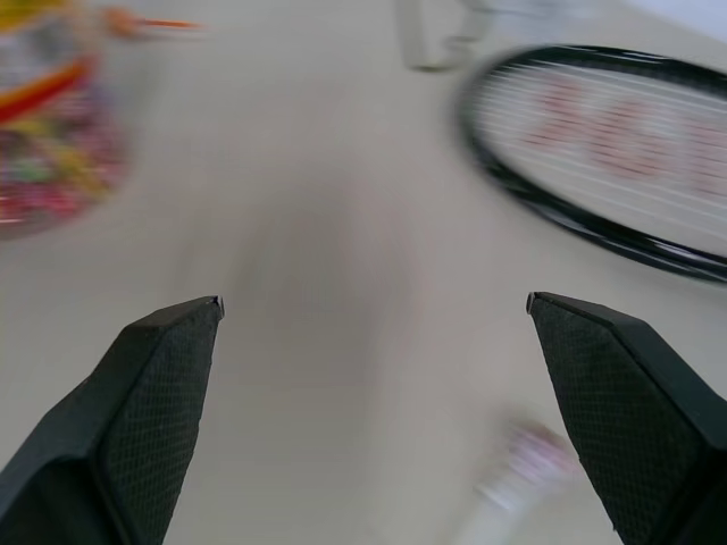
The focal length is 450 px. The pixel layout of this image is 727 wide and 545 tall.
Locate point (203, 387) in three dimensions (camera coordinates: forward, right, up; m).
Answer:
(0.093, -0.032, -0.024)

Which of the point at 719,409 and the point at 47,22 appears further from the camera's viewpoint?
the point at 47,22

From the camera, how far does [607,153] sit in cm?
30.5

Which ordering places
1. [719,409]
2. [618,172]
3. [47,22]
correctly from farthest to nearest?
[618,172] → [47,22] → [719,409]

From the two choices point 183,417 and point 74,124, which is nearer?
point 183,417

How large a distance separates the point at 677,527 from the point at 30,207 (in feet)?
0.997

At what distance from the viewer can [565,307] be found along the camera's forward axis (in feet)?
0.295

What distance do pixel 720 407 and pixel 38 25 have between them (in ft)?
0.899

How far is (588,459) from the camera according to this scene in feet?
0.256

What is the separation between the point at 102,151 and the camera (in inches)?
10.11

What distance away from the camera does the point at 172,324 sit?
7.8 cm

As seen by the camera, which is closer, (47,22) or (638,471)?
(638,471)

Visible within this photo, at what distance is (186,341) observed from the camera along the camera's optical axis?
83 mm

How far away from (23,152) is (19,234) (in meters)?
0.066

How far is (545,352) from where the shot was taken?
9.8 cm

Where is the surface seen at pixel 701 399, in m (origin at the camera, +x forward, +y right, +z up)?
(0.061, 0.048, -0.018)

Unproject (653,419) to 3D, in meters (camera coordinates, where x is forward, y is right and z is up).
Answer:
(0.064, 0.043, -0.021)

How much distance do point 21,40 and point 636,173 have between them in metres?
0.350

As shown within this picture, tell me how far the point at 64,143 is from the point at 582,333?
26.3 cm

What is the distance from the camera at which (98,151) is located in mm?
255

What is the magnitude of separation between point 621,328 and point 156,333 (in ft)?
0.254

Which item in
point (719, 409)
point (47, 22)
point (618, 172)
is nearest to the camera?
point (719, 409)

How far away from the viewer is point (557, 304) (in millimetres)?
93
